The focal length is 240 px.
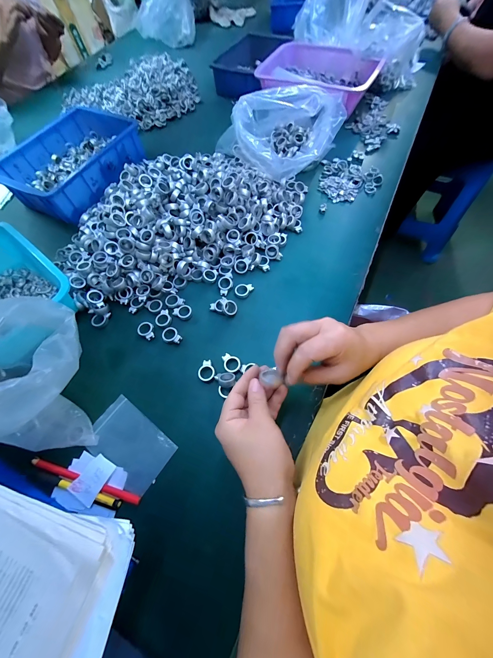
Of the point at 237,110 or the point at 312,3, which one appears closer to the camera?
the point at 237,110

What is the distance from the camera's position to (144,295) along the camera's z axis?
43.7cm

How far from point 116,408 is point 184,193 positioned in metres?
0.422

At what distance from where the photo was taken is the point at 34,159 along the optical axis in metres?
0.578

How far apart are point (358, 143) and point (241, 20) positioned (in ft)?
3.119

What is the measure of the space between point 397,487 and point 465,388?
0.282ft

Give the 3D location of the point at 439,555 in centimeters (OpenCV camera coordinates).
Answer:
(9.1, 10.6, 11.3)

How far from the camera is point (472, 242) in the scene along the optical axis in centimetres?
123.5

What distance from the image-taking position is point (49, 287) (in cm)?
46.3

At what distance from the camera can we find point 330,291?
44.2cm

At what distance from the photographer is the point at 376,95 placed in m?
0.681

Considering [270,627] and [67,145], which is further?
[67,145]

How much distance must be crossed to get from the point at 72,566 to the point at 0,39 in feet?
4.313

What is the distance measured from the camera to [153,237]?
44.0 cm

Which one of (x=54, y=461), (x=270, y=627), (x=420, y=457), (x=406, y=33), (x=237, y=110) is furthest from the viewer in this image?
(x=406, y=33)

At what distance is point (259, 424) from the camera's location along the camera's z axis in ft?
0.747

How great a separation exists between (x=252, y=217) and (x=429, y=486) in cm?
45.4

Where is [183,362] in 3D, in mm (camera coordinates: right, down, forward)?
(-101, 54, 387)

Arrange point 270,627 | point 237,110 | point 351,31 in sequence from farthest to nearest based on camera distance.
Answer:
point 351,31 → point 237,110 → point 270,627

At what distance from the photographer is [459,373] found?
0.183 m

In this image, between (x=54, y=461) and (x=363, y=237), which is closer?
(x=54, y=461)

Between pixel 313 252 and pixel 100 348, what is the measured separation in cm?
43.0

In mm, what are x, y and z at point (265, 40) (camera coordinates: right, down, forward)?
(62, -928, 778)
